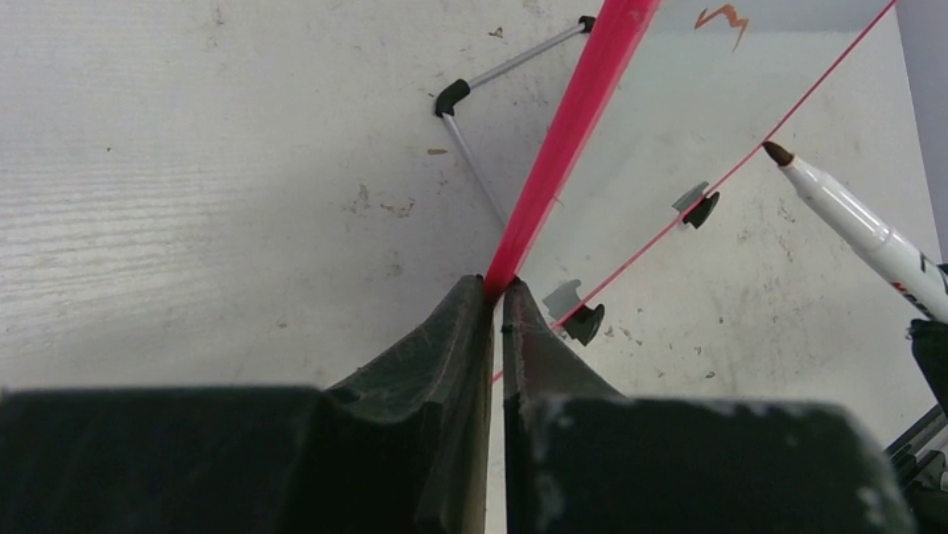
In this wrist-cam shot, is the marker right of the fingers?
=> Yes.
